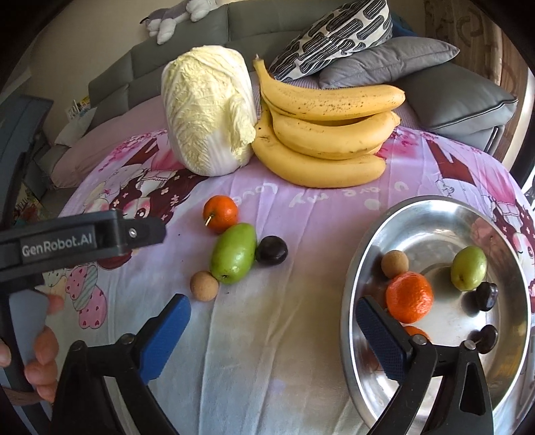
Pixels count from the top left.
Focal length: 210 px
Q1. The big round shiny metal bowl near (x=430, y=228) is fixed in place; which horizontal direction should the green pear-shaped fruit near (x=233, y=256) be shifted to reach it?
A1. right

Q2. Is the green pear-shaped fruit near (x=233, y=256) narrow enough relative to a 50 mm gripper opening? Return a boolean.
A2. true

